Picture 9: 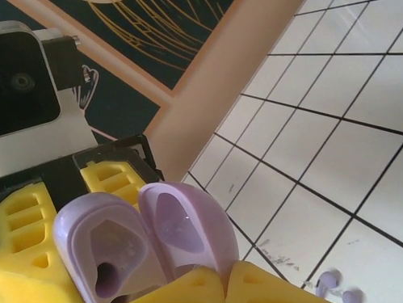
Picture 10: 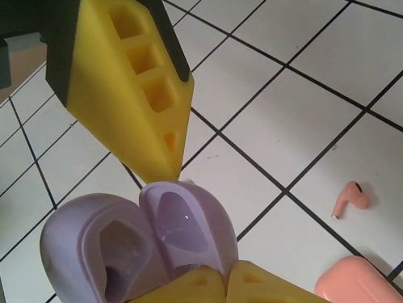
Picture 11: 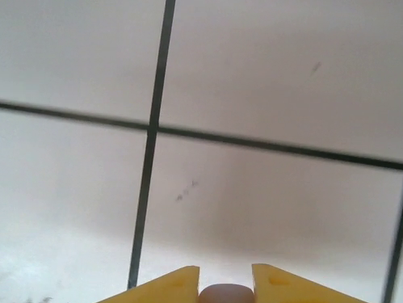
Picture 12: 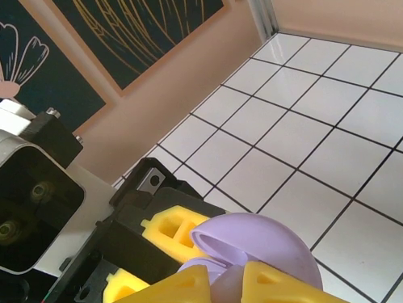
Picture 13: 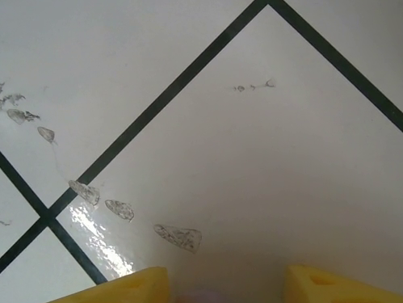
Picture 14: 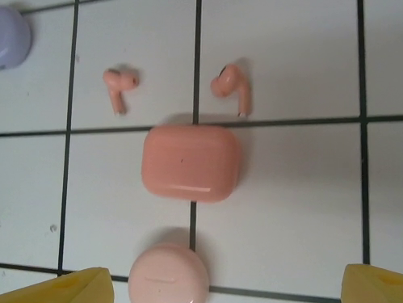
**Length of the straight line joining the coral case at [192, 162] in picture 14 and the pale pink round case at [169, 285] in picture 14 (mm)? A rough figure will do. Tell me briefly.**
Roughly 71 mm in a straight line.

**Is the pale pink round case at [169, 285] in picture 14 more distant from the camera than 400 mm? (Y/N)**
N.

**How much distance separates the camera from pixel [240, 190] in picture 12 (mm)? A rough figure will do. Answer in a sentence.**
That's 518 mm.

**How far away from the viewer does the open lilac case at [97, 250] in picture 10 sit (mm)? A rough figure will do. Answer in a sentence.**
The open lilac case at [97, 250] in picture 10 sits about 73 mm away.

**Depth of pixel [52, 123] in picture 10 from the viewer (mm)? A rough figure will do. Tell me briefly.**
Looks like 486 mm.

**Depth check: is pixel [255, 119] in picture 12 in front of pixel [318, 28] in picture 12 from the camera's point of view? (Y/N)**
Y.

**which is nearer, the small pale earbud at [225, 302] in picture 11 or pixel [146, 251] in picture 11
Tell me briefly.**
The small pale earbud at [225, 302] in picture 11, I think.

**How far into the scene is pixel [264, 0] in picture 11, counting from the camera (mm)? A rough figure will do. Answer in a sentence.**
I'd say 120 mm.

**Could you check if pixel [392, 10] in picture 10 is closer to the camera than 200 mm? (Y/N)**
N.

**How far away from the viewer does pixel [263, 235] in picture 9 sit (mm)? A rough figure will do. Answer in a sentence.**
The depth is 407 mm.

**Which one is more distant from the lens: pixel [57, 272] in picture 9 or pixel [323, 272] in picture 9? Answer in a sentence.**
I think pixel [323, 272] in picture 9.

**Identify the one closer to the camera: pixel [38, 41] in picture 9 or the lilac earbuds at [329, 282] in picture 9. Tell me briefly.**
Pixel [38, 41] in picture 9, by the look of it.

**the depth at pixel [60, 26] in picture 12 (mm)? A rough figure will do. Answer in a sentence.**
It's roughly 578 mm from the lens.

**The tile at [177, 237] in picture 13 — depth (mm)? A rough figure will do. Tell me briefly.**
Maybe 99 mm.

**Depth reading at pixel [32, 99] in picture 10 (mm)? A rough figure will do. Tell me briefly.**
Close to 550 mm.

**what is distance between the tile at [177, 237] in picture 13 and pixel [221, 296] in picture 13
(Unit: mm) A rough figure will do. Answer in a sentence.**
I get 22 mm.

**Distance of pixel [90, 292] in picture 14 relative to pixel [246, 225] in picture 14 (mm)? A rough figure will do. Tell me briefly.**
Just about 121 mm.

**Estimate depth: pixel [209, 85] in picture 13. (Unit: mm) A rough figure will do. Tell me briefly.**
Roughly 100 mm from the viewpoint.

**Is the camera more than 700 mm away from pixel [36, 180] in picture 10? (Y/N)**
N.

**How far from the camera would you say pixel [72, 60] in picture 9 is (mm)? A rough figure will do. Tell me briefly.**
158 mm.

